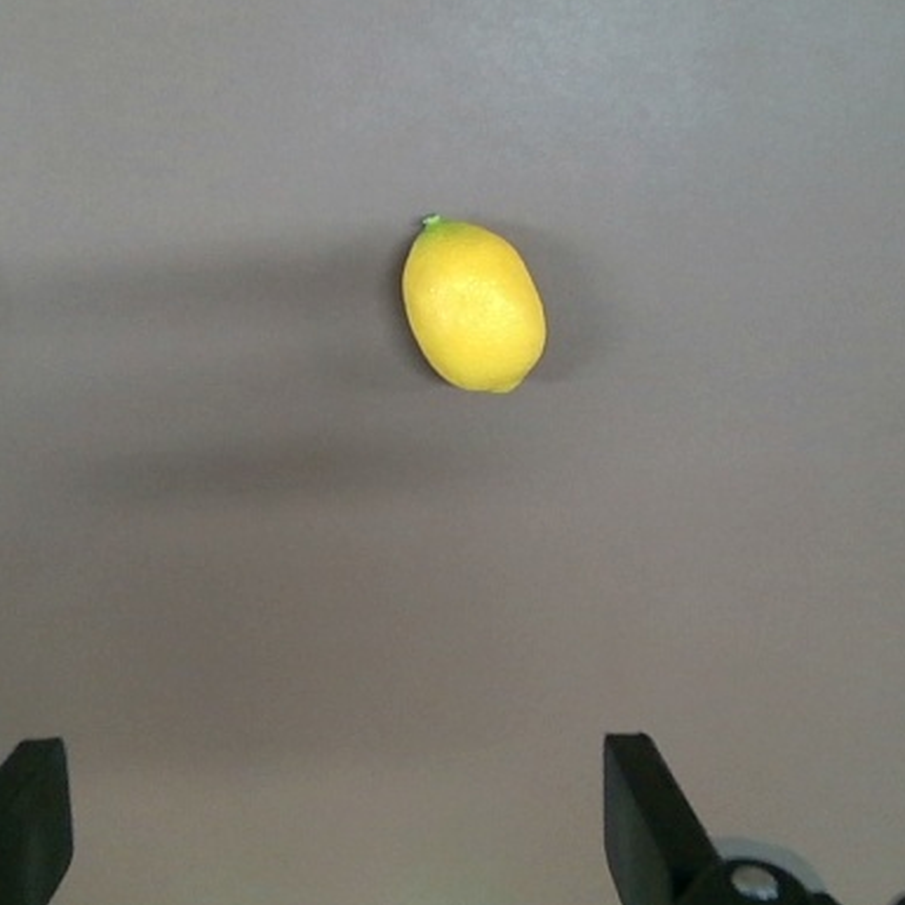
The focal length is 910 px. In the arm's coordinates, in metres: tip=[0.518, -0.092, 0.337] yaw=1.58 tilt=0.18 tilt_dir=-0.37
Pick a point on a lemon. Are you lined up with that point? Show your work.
Lemon: at (473, 306)
Where the gripper would land: (412, 354)
Offset right in the image ≈ 0.031 m
Offset up in the image ≈ 0.035 m
Image right, in the arm's axes = (cos(yaw), sin(yaw)) = (cos(1.58), sin(1.58)) = (-0.009, 1.000)
Image up, in the arm's axes = (-sin(yaw), cos(yaw)) = (-1.000, -0.009)
Move = offset right × image right + offset up × image up = 0.031 × (-0.009, 1.000) + 0.035 × (-1.000, -0.009) = (-0.035, 0.031) m
Target = tip + move = (0.518, -0.092) + (-0.035, 0.031) = (0.483, -0.061) m
Length of the move = √((-0.035)² + 0.031²) = 0.047 m
Lined up (within 0.02 m)? 0.047 ≥ 0.02, so no
